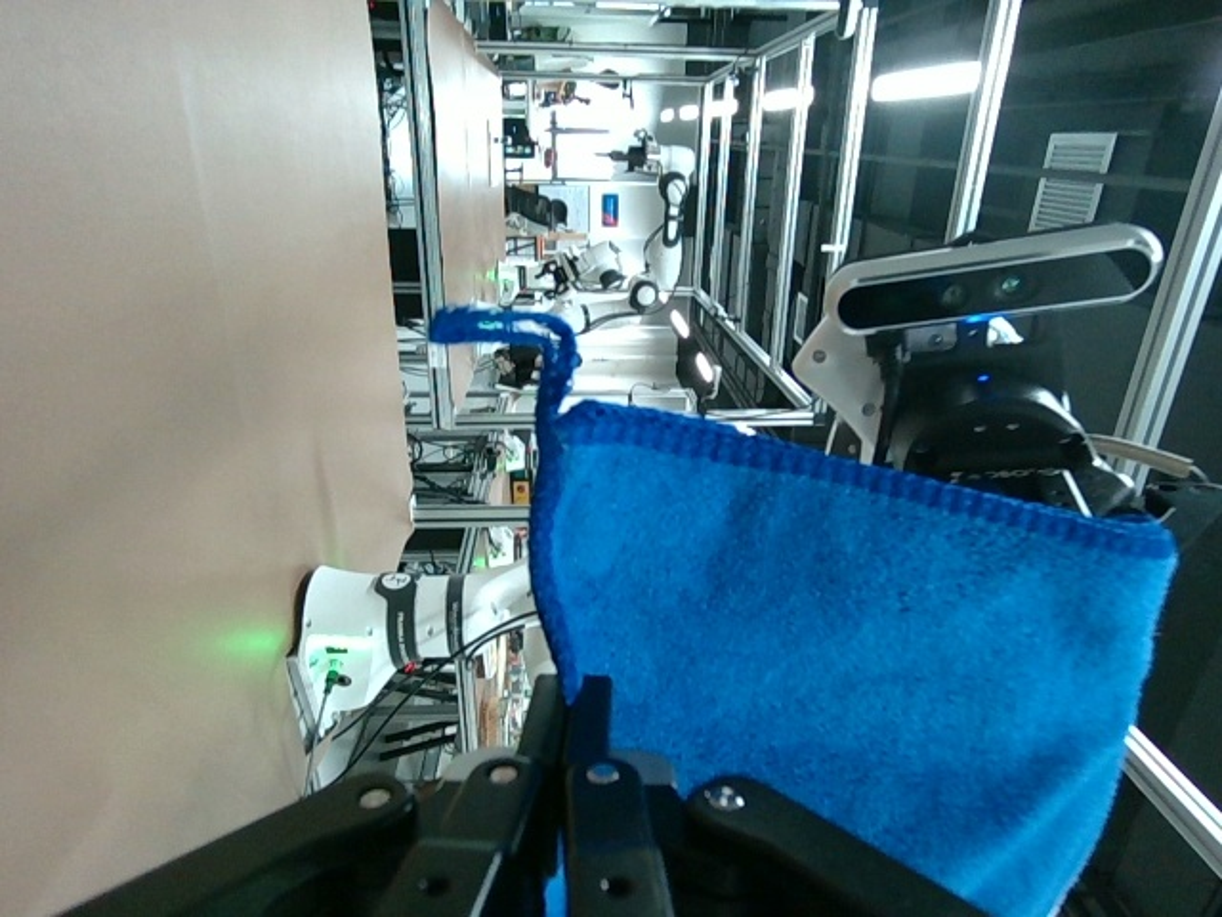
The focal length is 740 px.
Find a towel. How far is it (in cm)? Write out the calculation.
Pixel: (909, 650)
Opposite edges: (699, 781), (810, 452)
Size in pixels = √((810 - 699)² + (781 - 452)²) = 347 px
Actual size ≈ 7.9 cm
Depth = focal length × actual size / size in pixels = 740 × 7.9 / 347 = 16.8 cm
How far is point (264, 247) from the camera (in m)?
0.872
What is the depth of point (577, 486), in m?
0.163
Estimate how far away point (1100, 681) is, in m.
0.168
